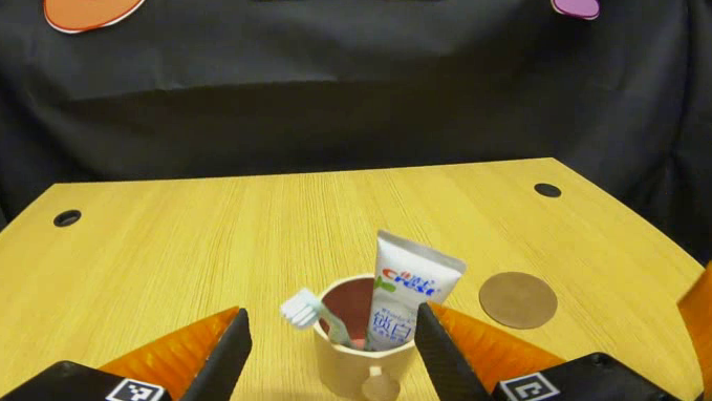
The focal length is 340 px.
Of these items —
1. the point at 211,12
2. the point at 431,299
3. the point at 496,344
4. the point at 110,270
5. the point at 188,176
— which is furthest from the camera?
the point at 188,176

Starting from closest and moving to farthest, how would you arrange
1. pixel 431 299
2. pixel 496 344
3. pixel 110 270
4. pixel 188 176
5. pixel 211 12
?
pixel 496 344 → pixel 431 299 → pixel 110 270 → pixel 211 12 → pixel 188 176

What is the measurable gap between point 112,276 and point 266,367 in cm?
21.1

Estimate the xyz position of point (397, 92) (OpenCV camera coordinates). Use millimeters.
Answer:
(73, -205, 538)

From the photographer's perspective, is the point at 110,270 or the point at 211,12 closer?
the point at 110,270

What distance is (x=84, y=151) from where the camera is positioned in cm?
47.6

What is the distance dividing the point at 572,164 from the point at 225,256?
73.1cm

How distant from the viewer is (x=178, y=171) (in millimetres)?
540

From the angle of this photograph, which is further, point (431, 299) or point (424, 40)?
point (424, 40)

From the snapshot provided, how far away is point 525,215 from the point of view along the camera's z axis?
459 mm

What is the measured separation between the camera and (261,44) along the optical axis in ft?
1.50

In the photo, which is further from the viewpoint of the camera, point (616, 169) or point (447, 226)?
point (616, 169)

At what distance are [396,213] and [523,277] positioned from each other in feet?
0.65

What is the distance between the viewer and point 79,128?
45.1 centimetres

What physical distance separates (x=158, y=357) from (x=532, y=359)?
0.13 metres

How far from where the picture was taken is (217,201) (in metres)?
0.46

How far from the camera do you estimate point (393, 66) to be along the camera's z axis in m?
0.51

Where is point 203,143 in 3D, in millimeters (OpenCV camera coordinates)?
(-259, -108, 523)

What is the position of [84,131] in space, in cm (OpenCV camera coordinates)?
(-50.0, -13.4, 45.7)

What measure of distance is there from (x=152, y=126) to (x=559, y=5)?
0.82 metres

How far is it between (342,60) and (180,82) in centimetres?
26.9

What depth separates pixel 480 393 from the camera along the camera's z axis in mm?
79

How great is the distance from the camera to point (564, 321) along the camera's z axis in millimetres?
271
